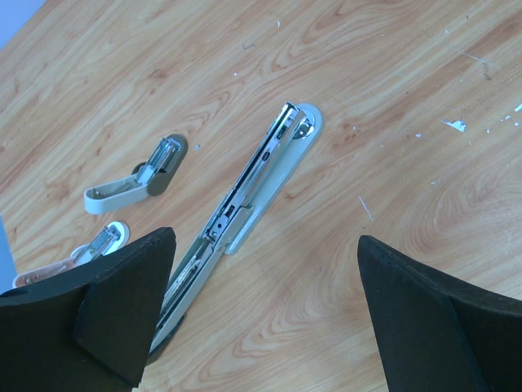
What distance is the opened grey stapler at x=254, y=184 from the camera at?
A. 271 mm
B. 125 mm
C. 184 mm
A. 271 mm
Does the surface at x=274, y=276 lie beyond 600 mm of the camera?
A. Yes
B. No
B. No
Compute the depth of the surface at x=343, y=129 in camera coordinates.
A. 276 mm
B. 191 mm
A. 276 mm
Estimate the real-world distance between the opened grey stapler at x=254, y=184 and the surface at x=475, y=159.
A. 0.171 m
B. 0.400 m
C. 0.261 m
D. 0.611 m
A. 0.171 m
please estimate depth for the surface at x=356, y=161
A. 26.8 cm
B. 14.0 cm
A. 26.8 cm
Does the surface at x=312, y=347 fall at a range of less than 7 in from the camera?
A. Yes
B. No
B. No
